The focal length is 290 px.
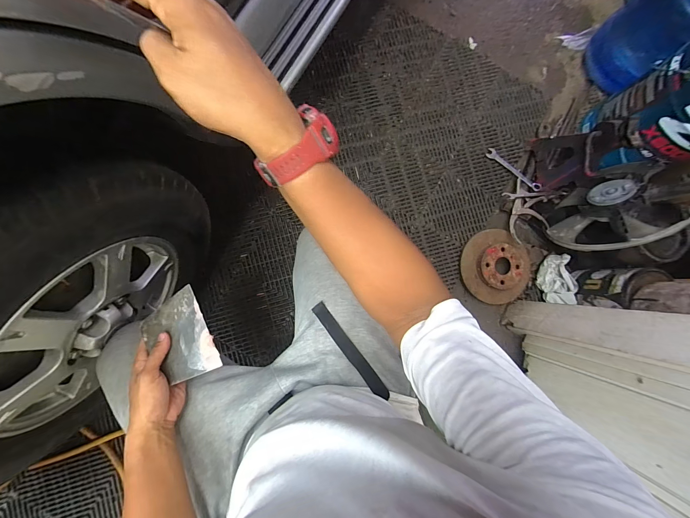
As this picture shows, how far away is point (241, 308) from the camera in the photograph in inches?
34.19

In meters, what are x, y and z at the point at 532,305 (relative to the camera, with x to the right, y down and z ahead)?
(0.520, 0.130, 0.818)

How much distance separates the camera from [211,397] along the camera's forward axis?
500mm

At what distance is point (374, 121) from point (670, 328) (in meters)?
0.833

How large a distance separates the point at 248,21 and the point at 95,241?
1.348 feet

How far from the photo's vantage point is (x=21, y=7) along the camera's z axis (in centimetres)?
19.9

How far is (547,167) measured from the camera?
96.0 centimetres

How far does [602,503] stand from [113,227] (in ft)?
1.928

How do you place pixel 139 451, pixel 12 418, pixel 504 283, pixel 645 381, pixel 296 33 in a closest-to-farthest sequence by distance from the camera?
pixel 139 451 → pixel 12 418 → pixel 645 381 → pixel 296 33 → pixel 504 283

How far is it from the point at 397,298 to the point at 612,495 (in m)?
0.192

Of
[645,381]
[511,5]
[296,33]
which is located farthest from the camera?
[511,5]

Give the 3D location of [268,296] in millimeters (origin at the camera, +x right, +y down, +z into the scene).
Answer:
(-225, 110, 872)

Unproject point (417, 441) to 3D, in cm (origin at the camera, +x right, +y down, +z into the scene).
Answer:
(7.4, 18.9, 30.4)

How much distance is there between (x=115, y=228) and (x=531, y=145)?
3.658 feet

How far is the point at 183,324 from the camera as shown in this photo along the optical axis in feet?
1.552

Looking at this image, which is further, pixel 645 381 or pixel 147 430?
pixel 645 381

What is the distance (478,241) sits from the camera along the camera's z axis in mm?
912

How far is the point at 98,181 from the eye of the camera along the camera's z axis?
39.4 centimetres

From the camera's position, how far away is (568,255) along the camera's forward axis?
886 millimetres

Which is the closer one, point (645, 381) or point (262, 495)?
point (262, 495)

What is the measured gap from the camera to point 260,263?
2.868 feet

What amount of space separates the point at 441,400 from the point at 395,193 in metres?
0.741
